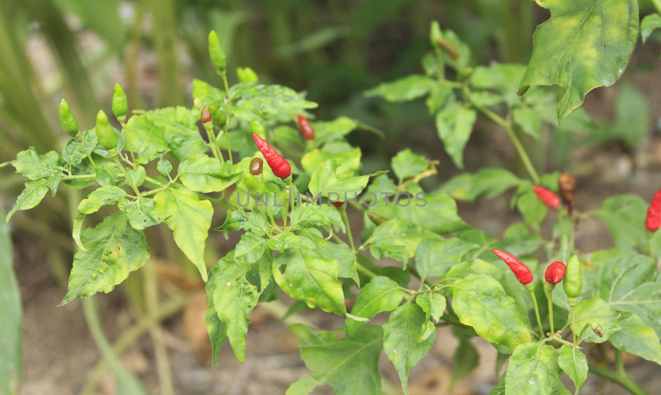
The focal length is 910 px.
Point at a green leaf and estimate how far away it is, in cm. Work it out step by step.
Location: (233, 301)
Edges: (231, 254), (240, 362)
Size in the image = sqrt((240 - 231)^2 + (362 - 254)^2) = 108 px
Real size: about 4.5 cm
Depth = focal length * real size / size in the image = 910 * 4.5 / 108 = 37.9 cm
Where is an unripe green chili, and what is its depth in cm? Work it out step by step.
Location: (572, 280)
Edges: (571, 305), (574, 255)
Size in the image = sqrt((574 - 571)^2 + (305 - 255)^2) = 50 px
Real size: about 2.1 cm
Depth = focal length * real size / size in the image = 910 * 2.1 / 50 = 38.2 cm
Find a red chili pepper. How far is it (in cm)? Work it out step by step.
Location: (273, 158)
Edges: (253, 133), (288, 176)
Size in the image = sqrt((288 - 253)^2 + (176 - 133)^2) = 55 px
Real size: about 2.4 cm
Depth = focal length * real size / size in the image = 910 * 2.4 / 55 = 39.7 cm
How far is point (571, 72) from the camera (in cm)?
40.0
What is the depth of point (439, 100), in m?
0.539
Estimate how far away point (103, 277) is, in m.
0.386
